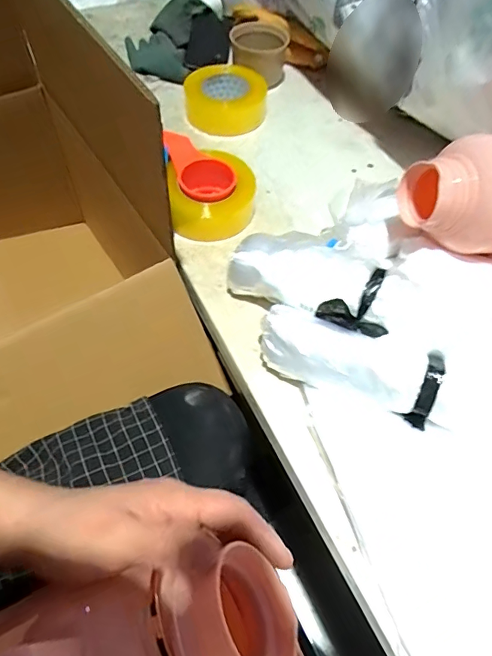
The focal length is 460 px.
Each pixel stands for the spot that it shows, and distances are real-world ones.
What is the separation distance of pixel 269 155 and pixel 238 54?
22.7 cm

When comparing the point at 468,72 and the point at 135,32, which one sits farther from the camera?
the point at 135,32

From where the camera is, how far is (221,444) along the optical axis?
0.463 metres

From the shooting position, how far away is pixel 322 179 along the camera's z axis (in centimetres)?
70.9

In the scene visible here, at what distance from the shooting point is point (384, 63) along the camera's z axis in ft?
2.276

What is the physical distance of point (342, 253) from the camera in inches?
20.89

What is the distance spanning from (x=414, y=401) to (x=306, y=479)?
13.3cm

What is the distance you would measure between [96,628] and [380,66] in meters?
0.766

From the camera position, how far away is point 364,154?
76.0cm

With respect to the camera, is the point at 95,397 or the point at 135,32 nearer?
the point at 95,397

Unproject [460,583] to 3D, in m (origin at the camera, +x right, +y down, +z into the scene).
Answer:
(0.200, 0.238, 0.432)

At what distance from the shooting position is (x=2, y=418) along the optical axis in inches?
20.49

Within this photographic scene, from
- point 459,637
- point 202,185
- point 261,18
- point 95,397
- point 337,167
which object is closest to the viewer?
point 459,637

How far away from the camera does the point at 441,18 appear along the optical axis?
0.589 meters

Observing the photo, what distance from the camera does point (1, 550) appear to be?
0.266m

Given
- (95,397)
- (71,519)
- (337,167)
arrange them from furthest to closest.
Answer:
(337,167) > (95,397) > (71,519)

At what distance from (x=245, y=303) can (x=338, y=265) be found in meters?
0.128

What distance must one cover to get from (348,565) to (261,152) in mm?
592

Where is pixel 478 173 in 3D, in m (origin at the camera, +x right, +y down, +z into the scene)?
(0.246, -0.163, 0.492)

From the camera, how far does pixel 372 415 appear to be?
47.9cm

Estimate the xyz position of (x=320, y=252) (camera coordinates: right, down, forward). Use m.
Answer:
(0.085, -0.086, 0.531)

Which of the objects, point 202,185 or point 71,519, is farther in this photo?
point 202,185

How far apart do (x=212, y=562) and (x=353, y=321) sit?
0.326m
